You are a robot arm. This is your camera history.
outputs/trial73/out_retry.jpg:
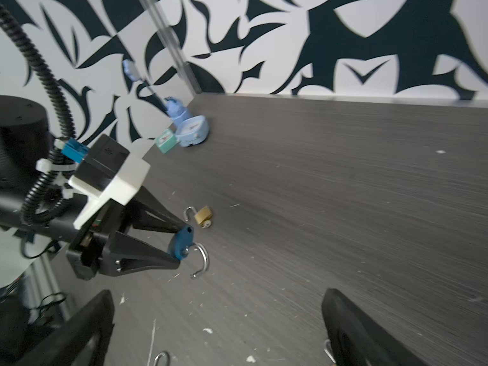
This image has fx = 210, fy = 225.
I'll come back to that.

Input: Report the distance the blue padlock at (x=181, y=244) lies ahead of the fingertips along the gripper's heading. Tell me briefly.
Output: About 122 millimetres.
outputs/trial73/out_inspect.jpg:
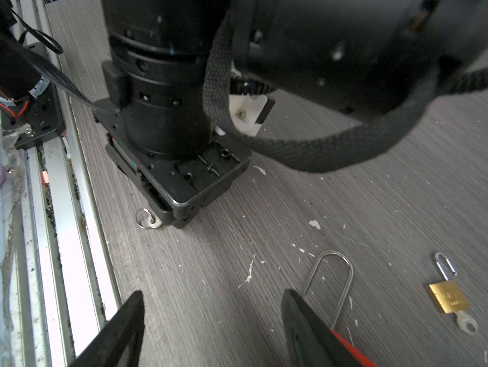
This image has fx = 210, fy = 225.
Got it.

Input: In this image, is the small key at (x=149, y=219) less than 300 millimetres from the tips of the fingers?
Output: yes
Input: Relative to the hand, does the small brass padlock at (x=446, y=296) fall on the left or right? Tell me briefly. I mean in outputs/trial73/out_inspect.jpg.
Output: Looks like right.
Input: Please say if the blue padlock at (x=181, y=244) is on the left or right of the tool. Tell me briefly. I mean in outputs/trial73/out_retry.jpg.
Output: Left, as far as I can tell.
